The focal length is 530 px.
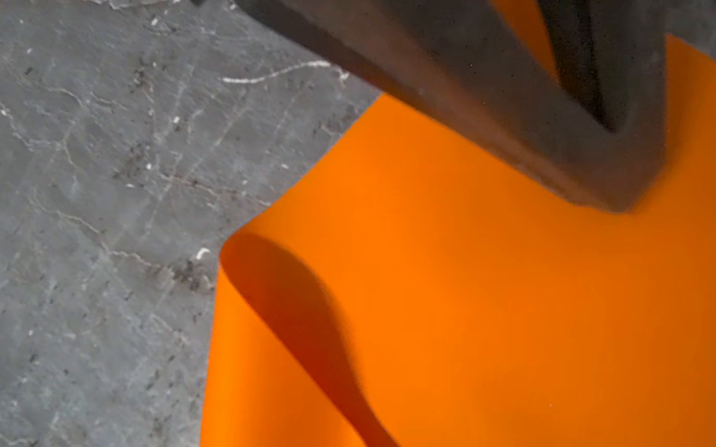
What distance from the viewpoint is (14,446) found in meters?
0.14

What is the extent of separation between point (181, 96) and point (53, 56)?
0.06m

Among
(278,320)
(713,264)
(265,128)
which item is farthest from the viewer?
(265,128)

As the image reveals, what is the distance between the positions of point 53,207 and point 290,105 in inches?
3.10

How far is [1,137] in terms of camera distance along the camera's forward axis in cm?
17.9

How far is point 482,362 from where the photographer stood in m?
0.10

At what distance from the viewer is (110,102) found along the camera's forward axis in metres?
0.17

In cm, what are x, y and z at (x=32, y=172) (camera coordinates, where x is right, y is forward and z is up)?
(-10.1, 16.8, 1.4)

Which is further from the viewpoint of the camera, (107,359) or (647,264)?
(107,359)

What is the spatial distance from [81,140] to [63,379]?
68mm

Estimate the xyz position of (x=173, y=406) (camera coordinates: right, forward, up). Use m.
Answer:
(-0.044, 0.126, -0.042)

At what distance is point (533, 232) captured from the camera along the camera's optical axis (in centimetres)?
10.9

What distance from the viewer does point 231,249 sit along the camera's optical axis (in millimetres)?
127

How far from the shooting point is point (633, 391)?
9.4 centimetres

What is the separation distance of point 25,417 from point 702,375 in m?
0.16

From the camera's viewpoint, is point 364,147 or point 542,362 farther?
point 364,147

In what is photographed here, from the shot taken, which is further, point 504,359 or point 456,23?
point 504,359

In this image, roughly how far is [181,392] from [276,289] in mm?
34

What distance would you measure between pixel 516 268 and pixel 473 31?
54mm

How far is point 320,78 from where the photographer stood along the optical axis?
0.469ft

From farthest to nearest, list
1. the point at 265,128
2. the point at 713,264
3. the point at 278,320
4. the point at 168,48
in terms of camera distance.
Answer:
1. the point at 168,48
2. the point at 265,128
3. the point at 278,320
4. the point at 713,264

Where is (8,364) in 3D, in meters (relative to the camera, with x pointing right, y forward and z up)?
(-0.097, 0.147, -0.037)

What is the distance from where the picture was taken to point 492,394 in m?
0.10
